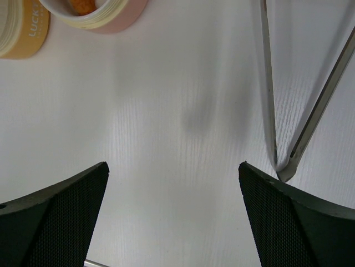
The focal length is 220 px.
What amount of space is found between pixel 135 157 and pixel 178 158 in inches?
2.26

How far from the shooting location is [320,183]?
0.227 metres

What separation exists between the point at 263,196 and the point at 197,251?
8.58 inches

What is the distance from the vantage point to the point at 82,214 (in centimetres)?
10.8

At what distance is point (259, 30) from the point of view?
0.212m

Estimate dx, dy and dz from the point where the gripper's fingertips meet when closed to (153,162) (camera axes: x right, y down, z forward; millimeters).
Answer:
(-26, 14, 126)

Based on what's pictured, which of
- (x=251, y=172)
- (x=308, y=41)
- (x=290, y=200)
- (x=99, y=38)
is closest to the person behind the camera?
(x=290, y=200)

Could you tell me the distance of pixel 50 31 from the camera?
274 millimetres

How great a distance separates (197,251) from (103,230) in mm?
143

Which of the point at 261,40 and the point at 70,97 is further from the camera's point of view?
the point at 70,97

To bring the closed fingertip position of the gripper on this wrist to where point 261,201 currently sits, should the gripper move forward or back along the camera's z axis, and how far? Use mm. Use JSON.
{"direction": "back", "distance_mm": 39}

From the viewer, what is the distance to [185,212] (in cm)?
27.8

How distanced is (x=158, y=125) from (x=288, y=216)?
19.5 centimetres

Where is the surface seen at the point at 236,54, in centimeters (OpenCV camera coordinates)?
(6.1, -8.3, 22.2)

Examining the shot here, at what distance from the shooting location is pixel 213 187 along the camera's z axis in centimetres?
26.1

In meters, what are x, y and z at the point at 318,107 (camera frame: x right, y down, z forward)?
(0.139, -0.027, 0.212)

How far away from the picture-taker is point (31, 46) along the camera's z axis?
0.871 ft

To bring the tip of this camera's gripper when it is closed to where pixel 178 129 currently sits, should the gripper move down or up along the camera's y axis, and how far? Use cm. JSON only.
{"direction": "up", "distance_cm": 2.8}

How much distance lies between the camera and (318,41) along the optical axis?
0.201 meters

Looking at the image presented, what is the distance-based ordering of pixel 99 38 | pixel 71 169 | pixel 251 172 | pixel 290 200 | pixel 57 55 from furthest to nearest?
1. pixel 71 169
2. pixel 57 55
3. pixel 99 38
4. pixel 251 172
5. pixel 290 200

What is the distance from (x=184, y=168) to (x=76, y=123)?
15.9 centimetres

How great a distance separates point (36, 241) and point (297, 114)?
23.1 centimetres

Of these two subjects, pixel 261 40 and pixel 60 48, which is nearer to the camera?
pixel 261 40

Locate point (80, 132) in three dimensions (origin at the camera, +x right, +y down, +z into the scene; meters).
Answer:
(-0.132, -0.004, 0.296)

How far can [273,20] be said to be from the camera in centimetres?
20.7

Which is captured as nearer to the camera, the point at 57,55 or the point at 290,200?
the point at 290,200

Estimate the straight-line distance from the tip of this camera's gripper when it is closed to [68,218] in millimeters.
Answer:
72
